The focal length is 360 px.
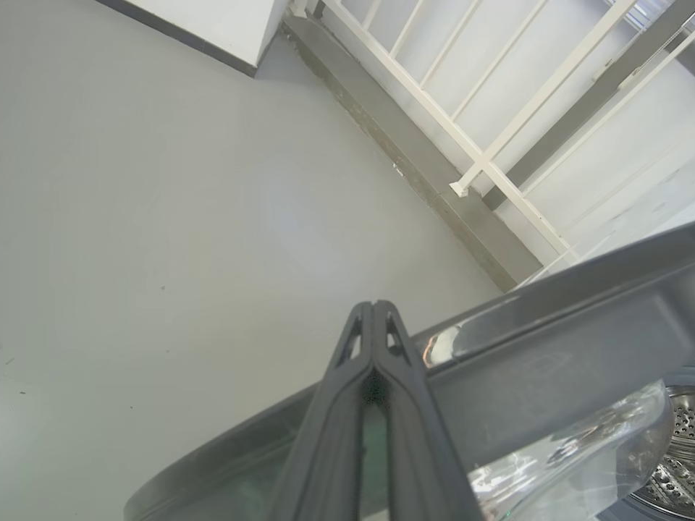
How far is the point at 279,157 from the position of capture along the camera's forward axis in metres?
1.213

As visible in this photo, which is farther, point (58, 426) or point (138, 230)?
point (138, 230)

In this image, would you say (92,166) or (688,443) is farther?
(92,166)

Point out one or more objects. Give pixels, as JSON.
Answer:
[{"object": "washing machine door", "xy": [599, 303]}]

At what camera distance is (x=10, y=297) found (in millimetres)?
605

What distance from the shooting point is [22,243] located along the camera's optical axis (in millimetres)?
665

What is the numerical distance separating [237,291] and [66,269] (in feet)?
1.029

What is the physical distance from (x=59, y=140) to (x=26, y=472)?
27.01 inches

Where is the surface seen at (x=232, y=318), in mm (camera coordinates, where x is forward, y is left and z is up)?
(785, 248, -130)

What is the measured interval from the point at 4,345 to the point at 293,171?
853 millimetres

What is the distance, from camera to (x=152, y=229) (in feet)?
2.684

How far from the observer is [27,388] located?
546 mm

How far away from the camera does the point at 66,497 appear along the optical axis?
19.44 inches

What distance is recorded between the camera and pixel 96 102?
0.947 m

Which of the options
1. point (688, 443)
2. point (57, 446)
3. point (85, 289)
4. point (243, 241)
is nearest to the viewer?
point (688, 443)

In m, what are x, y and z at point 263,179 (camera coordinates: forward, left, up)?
(1.109, 0.248, 0.244)

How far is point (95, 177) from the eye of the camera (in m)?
0.820

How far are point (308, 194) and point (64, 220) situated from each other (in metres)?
0.640
